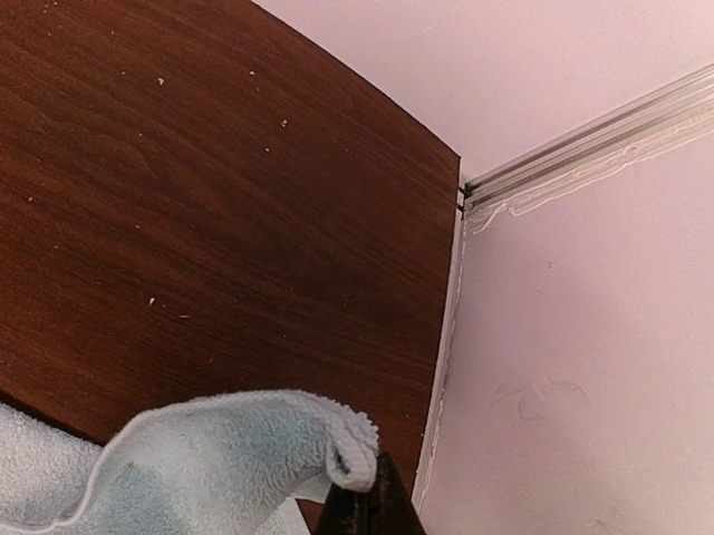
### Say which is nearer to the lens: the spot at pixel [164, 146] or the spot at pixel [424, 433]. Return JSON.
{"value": "spot at pixel [164, 146]"}

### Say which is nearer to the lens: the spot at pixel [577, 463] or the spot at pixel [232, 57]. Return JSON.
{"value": "spot at pixel [577, 463]"}

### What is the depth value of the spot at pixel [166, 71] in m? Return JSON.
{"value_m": 0.248}

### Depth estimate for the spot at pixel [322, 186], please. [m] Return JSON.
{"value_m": 0.317}

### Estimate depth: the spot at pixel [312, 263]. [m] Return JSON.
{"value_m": 0.291}

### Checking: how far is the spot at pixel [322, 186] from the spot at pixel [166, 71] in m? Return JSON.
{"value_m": 0.166}

